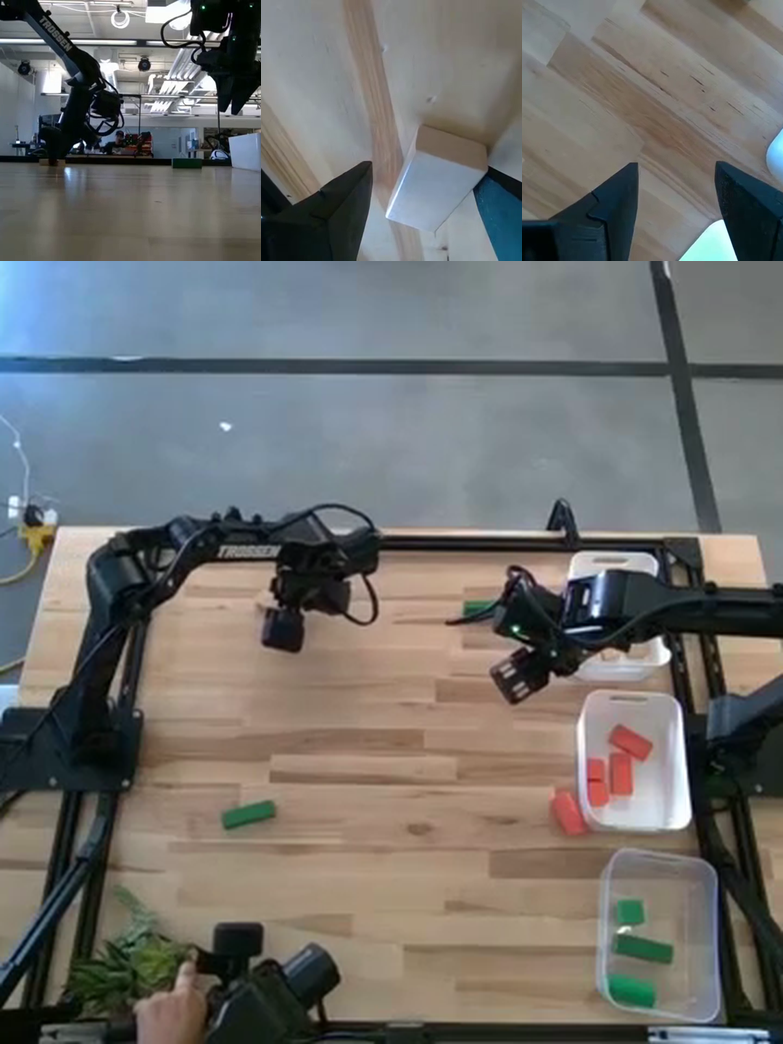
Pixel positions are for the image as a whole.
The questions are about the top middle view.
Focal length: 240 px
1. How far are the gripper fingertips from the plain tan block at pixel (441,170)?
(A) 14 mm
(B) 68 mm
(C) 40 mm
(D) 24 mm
(D) 24 mm
